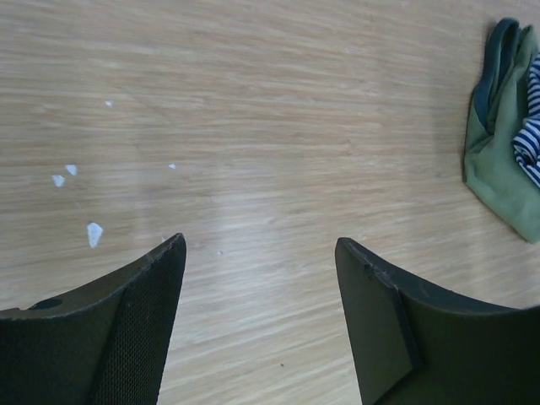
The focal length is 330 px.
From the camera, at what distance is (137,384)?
91 mm

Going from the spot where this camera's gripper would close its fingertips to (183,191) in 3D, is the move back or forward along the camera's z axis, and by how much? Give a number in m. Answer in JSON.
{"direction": "forward", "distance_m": 0.102}

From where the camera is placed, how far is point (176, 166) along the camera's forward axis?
248 mm

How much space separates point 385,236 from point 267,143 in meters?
0.167

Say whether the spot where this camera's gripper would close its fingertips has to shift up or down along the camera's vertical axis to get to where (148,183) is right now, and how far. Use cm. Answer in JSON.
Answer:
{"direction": "up", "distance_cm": 3.3}

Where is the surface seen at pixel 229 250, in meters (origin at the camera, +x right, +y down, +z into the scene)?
(-0.033, 0.037, 0.269)

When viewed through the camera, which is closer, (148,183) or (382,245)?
(148,183)

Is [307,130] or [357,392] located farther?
[357,392]

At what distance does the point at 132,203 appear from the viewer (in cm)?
23.4

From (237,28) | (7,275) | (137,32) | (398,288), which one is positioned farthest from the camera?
(237,28)

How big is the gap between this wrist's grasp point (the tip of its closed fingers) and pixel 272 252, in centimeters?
14.1

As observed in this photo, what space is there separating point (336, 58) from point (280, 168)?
12.6 centimetres

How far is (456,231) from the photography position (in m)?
0.409

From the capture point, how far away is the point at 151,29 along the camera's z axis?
239 millimetres

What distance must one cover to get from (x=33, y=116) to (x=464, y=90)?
456mm

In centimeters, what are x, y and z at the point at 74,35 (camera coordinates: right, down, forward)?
(-12.9, -11.1, 21.6)

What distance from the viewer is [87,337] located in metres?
0.065

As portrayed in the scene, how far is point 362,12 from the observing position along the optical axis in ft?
1.097

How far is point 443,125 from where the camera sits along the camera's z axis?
39.6 centimetres

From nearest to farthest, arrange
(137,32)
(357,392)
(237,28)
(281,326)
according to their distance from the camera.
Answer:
1. (137,32)
2. (237,28)
3. (281,326)
4. (357,392)

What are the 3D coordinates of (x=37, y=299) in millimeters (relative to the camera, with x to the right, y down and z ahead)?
(-148, 60, 208)

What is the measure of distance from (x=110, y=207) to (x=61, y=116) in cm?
6.6

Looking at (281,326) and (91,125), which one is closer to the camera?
(91,125)

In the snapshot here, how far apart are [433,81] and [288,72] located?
0.659 feet

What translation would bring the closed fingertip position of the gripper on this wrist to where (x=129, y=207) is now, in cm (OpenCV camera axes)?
(-9.6, -1.6, 8.4)

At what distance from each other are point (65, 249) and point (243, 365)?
165 millimetres

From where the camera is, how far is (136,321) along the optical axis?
9.0cm
